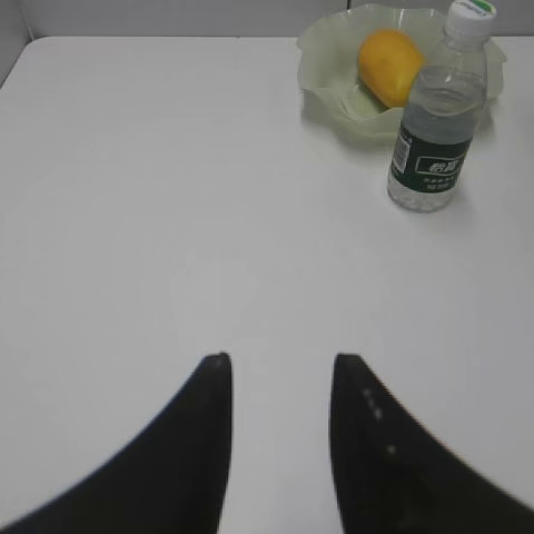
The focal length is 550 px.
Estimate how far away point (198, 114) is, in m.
0.573
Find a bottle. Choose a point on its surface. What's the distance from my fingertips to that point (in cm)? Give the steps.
Where the fingertips would meet: at (280, 409), depth ≈ 12.0 cm
Bottle: at (447, 94), depth ≈ 39.8 cm
Ahead = object depth − fingertip depth = 39.8 − 12.0 = 27.8 cm
Right of the fingertips ≈ 12.7 cm
Down from the fingertips ≈ -14.7 cm
Straight-line distance = √(ahead² + right² + down²) = √(27.8² + 12.7² + (-14.7)²) = 33.9 cm
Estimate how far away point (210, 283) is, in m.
0.425
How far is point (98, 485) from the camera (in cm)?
7.1
